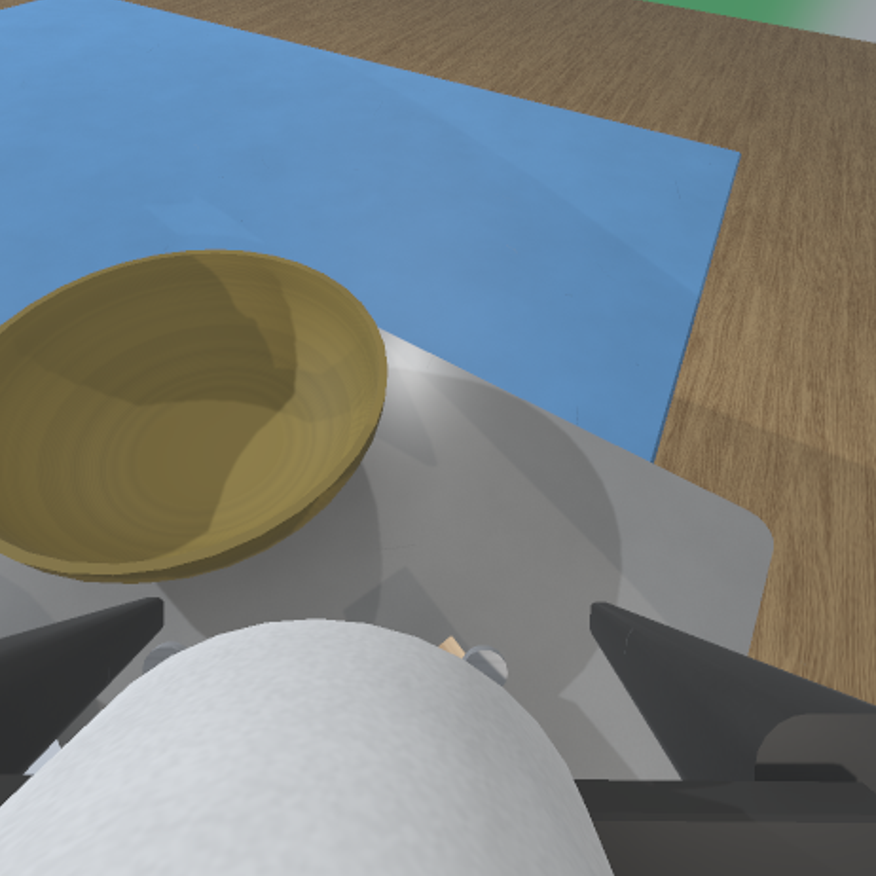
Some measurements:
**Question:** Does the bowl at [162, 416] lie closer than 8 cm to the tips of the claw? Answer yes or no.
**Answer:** No.

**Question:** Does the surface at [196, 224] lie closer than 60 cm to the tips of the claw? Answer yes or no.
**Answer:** Yes.

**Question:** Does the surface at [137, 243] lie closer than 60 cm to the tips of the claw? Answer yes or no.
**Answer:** Yes.

